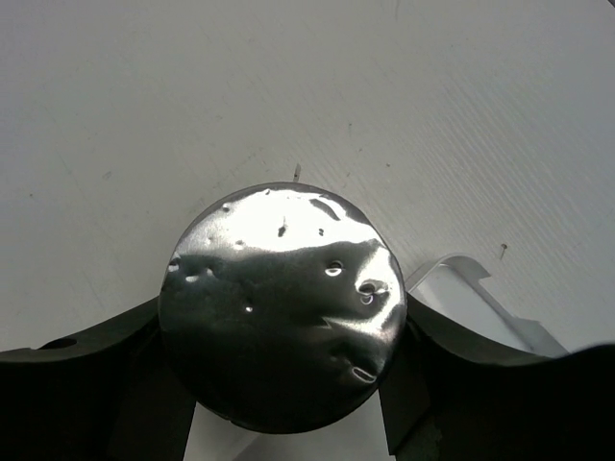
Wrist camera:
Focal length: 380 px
the spot at pixel (49, 270) camera range ... 24 centimetres.
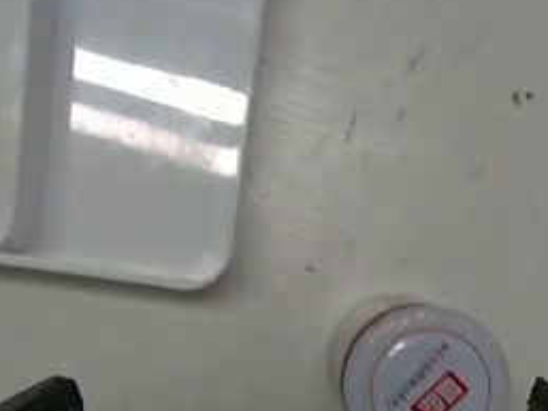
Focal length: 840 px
the spot at pixel (199, 297) camera range ... 39 centimetres.
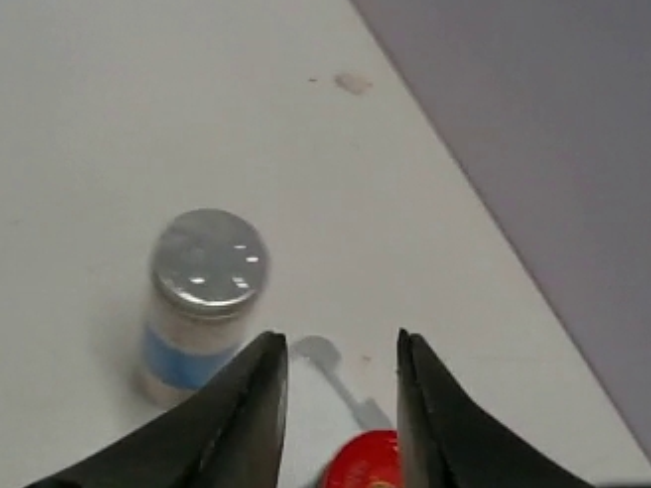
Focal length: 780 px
the spot at pixel (20, 18) camera range ... 64 centimetres.
